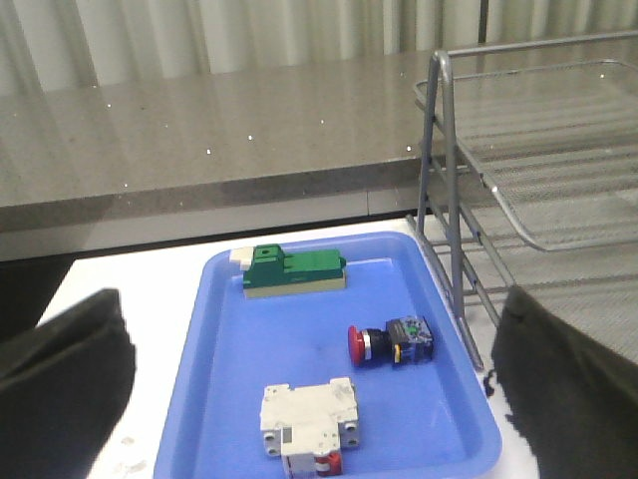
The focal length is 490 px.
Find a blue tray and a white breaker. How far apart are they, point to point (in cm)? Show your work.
Blue tray: pixel (429, 426), depth ≈ 41.0 cm
White breaker: pixel (309, 421), depth ≈ 38.4 cm
Gap across the image ≈ 10.0 cm
Depth gap = 41.0 - 38.4 = 2.6 cm
Straight-line distance = sqrt(gap across the image^2 + depth gap^2) = sqrt(10.0^2 + 2.6^2) = 10.3 cm
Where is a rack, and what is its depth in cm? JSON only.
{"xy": [545, 137], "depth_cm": 52.4}
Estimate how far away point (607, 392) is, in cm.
6.8
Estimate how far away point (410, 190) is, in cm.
68.4
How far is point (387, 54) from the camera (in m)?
1.207
